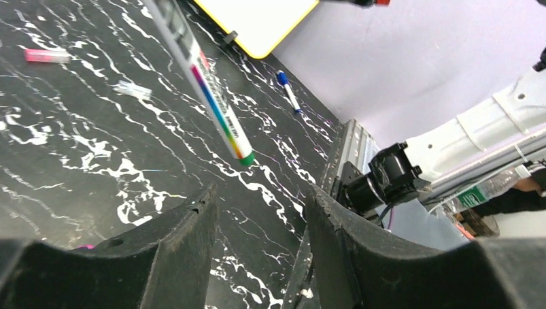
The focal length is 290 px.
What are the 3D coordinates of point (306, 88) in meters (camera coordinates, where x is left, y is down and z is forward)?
(-0.084, -0.161, 0.726)

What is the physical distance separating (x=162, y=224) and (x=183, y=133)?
1.051 ft

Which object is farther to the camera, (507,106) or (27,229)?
(507,106)

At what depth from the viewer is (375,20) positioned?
2.090ft

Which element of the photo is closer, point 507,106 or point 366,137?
point 507,106

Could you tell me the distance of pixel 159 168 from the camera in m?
0.342

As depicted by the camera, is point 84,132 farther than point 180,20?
Yes

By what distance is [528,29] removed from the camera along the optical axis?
0.578 m

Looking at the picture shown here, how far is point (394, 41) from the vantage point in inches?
25.69

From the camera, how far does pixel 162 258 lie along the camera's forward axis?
68 mm

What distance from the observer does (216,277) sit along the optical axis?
0.316 m

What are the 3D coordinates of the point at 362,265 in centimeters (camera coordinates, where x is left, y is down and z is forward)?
(-2.0, 2.4, 6.5)

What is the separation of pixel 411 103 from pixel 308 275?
0.516 metres

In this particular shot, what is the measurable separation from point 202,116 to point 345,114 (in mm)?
460

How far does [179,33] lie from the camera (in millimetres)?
109

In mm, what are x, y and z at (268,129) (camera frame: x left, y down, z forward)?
(9, -44, 526)

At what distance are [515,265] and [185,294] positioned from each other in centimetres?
8.3

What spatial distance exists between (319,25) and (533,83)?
0.430 meters

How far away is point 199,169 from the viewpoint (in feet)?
1.245

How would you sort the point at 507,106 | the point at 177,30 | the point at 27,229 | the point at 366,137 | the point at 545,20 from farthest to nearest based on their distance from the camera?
1. the point at 366,137
2. the point at 545,20
3. the point at 507,106
4. the point at 27,229
5. the point at 177,30

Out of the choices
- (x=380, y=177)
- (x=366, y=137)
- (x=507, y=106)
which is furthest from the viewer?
(x=366, y=137)

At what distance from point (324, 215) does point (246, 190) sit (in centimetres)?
31.7

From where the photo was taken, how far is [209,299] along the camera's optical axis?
0.979 feet
